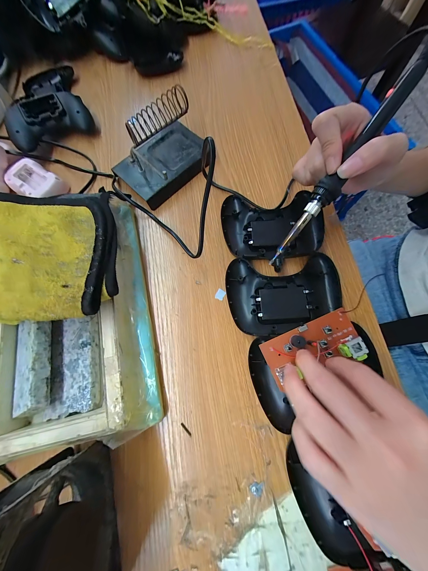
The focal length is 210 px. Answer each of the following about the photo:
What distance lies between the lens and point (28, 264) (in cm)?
19.9

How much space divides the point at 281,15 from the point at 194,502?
5.595ft

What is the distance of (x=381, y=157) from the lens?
0.161m

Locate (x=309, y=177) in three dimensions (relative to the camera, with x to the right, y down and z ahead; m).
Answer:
(0.094, -0.107, 0.203)

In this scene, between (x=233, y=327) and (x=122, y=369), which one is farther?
(x=233, y=327)

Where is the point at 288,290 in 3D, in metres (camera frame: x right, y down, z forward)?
(0.084, 0.005, 0.233)

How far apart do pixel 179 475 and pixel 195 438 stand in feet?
0.114

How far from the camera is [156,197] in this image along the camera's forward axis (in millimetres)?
282

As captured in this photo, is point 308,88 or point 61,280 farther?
point 308,88

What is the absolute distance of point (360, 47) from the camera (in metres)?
0.890

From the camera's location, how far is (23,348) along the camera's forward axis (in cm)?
21.1

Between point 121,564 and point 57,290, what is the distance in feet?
0.832

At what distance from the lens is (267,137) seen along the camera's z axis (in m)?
0.318

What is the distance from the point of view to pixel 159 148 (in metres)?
0.304

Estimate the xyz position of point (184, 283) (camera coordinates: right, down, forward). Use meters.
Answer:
(-0.037, -0.002, 0.258)

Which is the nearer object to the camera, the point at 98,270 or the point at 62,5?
the point at 98,270

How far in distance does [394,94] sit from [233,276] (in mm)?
204

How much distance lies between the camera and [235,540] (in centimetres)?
18.3

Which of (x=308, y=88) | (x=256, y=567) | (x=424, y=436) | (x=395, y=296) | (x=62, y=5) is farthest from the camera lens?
(x=308, y=88)

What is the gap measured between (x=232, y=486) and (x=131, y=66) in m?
0.639

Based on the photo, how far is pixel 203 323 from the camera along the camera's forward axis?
241 millimetres

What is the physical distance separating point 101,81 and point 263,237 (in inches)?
17.24

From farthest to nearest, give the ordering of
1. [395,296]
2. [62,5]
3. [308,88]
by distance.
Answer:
[308,88] > [62,5] > [395,296]
